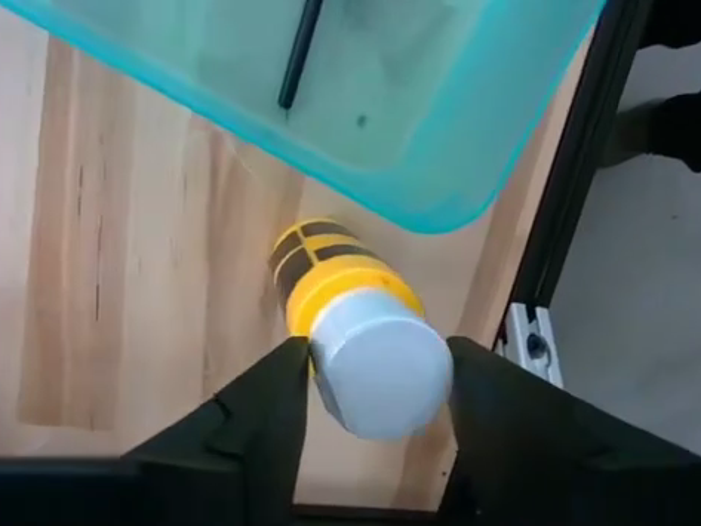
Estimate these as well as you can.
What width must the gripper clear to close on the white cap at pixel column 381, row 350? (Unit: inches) About 1.3 inches
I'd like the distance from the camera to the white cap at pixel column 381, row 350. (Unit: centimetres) About 9.8 centimetres
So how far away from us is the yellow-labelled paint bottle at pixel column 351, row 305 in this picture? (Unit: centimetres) About 10.5 centimetres
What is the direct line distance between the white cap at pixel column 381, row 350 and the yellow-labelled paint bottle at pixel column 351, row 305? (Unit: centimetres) About 1.2 centimetres
